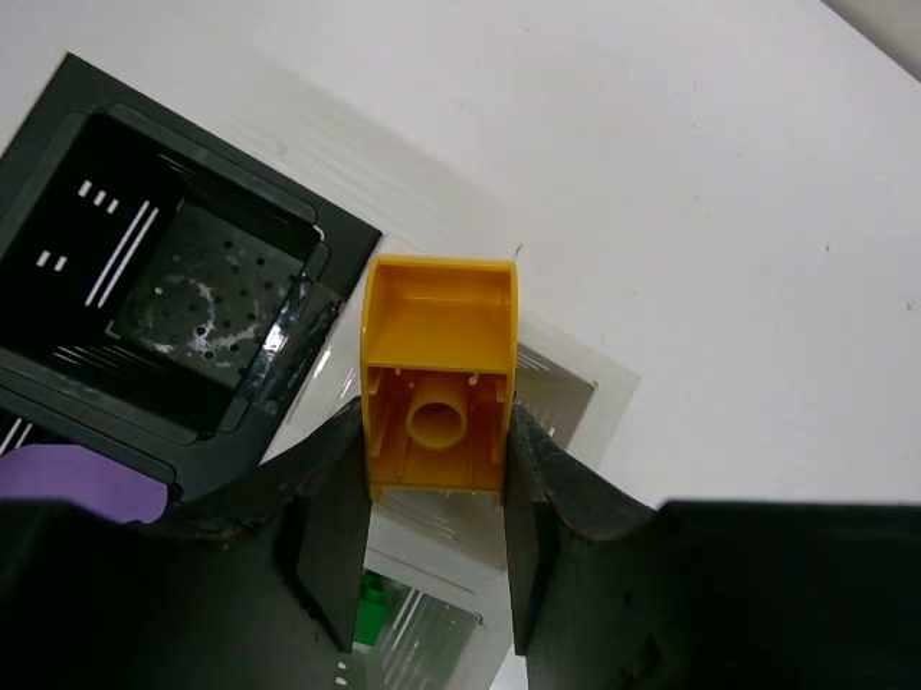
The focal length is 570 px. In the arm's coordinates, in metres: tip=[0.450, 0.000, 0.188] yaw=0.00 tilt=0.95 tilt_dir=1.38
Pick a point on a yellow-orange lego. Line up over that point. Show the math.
Yellow-orange lego: pixel (436, 371)
Where the gripper would land: (437, 413)
Gap right in the image ~ -0.003 m
Gap up in the image ~ 0.011 m
Image right, in the arm's axes = (cos(yaw), sin(yaw)) = (cos(0.00), sin(0.00)) = (1.000, 0.000)
Image up, in the arm's axes = (-sin(yaw), cos(yaw)) = (0.000, 1.000)
Move = gap right * image right + gap up * image up = -0.003 * (1.000, 0.000) + 0.011 * (0.000, 1.000) = (-0.003, 0.011) m
New position = tip + move = (0.450, 0.000) + (-0.003, 0.011) = (0.447, 0.011) m
Length of the move = sqrt((-0.003)**2 + 0.011**2) = 0.011 m
Lined up to begin with (within 0.02 m)? 0.011 < 0.02, so yes
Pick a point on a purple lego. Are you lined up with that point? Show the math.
Purple lego: pixel (79, 482)
Where the gripper would land: (437, 413)
Gap right in the image ~ -0.115 m
Gap up in the image ~ -0.031 m
Image right, in the arm's axes = (cos(yaw), sin(yaw)) = (cos(0.00), sin(0.00)) = (1.000, 0.000)
Image up, in the arm's axes = (-sin(yaw), cos(yaw)) = (0.000, 1.000)
Move = gap right * image right + gap up * image up = -0.115 * (1.000, 0.000) + (-0.031) * (0.000, 1.000) = (-0.115, -0.031) m
New position = tip + move = (0.450, 0.000) + (-0.115, -0.031) = (0.335, -0.031) m
Length of the move = sqrt((-0.115)**2 + (-0.031)**2) = 0.119 m
Lined up (within 0.02 m)? 0.119 >= 0.02, so no
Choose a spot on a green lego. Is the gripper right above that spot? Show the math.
Green lego: pixel (374, 604)
Where the gripper would land: (437, 413)
Gap right in the image ~ -0.002 m
Gap up in the image ~ -0.097 m
Image right, in the arm's axes = (cos(yaw), sin(yaw)) = (cos(0.00), sin(0.00)) = (1.000, 0.000)
Image up, in the arm's axes = (-sin(yaw), cos(yaw)) = (0.000, 1.000)
Move = gap right * image right + gap up * image up = -0.002 * (1.000, 0.000) + (-0.097) * (0.000, 1.000) = (-0.002, -0.097) m
New position = tip + move = (0.450, 0.000) + (-0.002, -0.097) = (0.448, -0.097) m
Length of the move = sqrt((-0.002)**2 + (-0.097)**2) = 0.097 m
Lined up (within 0.02 m)? 0.097 >= 0.02, so no
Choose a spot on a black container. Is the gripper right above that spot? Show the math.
Black container: pixel (159, 273)
Where the gripper would land: (437, 413)
Gap right in the image ~ -0.104 m
Gap up in the image ~ 0.056 m
Image right, in the arm's axes = (cos(yaw), sin(yaw)) = (cos(0.00), sin(0.00)) = (1.000, 0.000)
Image up, in the arm's axes = (-sin(yaw), cos(yaw)) = (0.000, 1.000)
Move = gap right * image right + gap up * image up = -0.104 * (1.000, 0.000) + 0.056 * (0.000, 1.000) = (-0.104, 0.056) m
New position = tip + move = (0.450, 0.000) + (-0.104, 0.056) = (0.346, 0.056) m
Length of the move = sqrt((-0.104)**2 + 0.056**2) = 0.118 m
Lined up (within 0.02 m)? 0.118 >= 0.02, so no
